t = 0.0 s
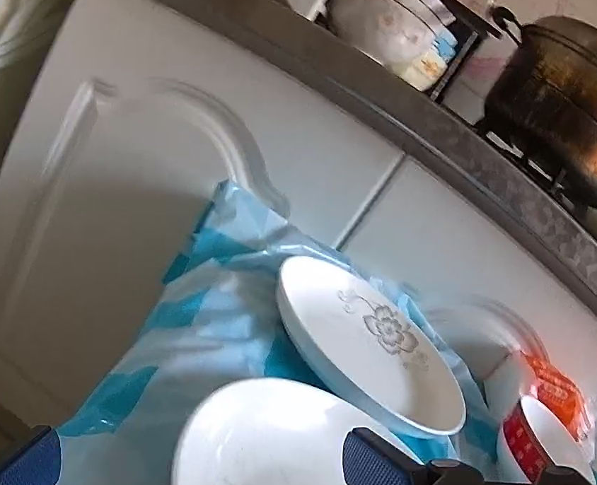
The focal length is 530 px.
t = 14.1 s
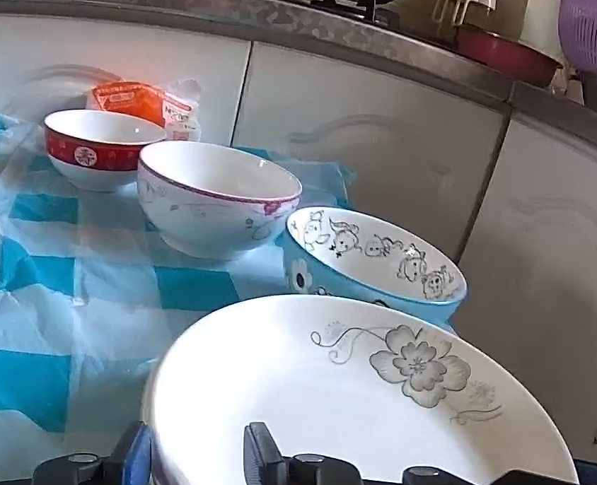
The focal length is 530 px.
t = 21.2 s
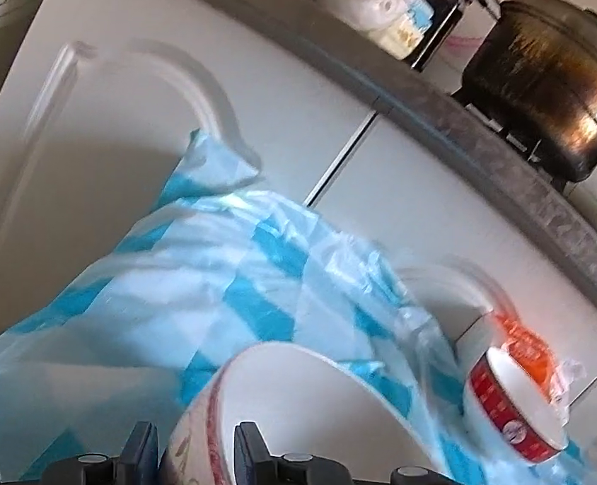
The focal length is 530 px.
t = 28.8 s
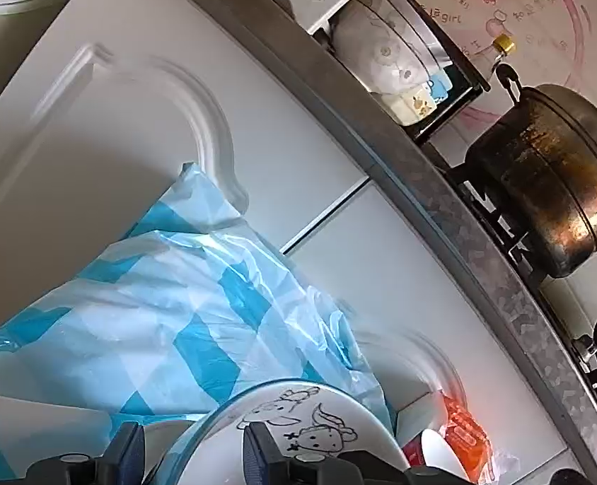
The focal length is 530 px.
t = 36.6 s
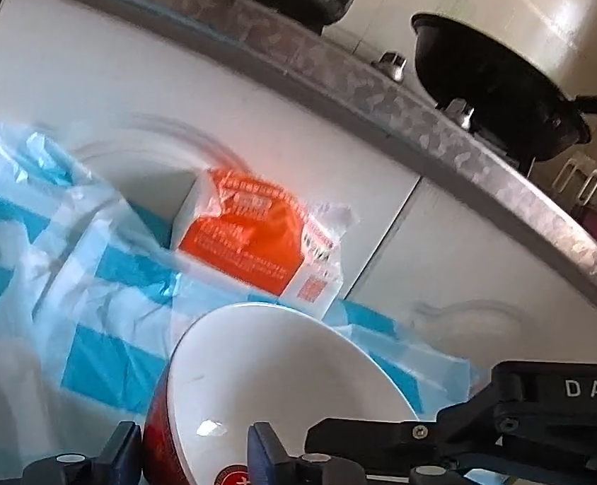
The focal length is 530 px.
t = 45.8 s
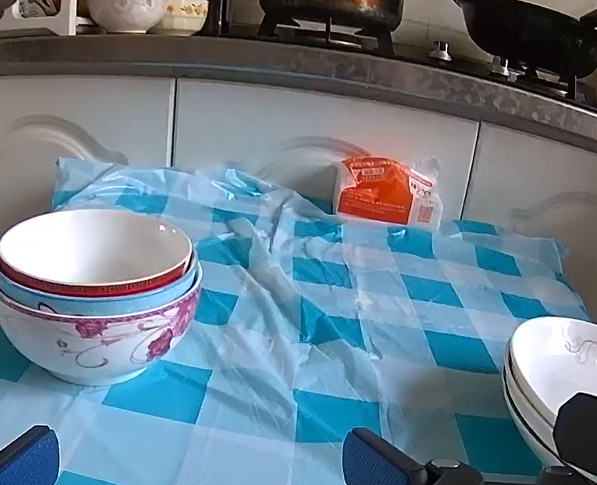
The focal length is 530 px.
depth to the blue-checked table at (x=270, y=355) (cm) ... 30.3
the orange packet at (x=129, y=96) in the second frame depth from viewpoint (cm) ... 50.8
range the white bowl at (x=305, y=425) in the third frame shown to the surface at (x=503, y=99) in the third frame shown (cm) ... 55.3
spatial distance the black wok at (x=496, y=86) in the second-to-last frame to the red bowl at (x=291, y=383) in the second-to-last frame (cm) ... 52.9
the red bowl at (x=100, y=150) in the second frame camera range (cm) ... 39.5
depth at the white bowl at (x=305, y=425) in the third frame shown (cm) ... 18.1
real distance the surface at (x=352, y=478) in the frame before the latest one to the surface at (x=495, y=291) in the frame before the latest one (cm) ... 40.3
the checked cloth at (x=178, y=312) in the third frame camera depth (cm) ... 21.2
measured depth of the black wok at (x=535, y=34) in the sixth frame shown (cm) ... 71.5
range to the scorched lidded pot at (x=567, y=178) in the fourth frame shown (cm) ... 56.4
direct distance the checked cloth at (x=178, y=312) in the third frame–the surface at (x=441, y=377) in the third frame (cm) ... 27.5
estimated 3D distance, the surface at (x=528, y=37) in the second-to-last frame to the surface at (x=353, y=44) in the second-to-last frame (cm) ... 34.5
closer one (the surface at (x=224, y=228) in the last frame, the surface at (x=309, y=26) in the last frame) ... surface at (x=224, y=228) in the last frame
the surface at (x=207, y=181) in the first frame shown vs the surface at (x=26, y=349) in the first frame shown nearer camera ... surface at (x=207, y=181) in the first frame shown
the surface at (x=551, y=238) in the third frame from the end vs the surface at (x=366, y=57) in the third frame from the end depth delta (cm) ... 12.1
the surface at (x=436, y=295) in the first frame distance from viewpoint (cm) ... 53.8
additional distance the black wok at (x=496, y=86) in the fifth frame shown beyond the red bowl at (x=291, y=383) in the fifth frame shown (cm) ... 39.8
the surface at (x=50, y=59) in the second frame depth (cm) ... 54.0
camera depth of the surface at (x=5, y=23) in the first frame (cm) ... 47.5
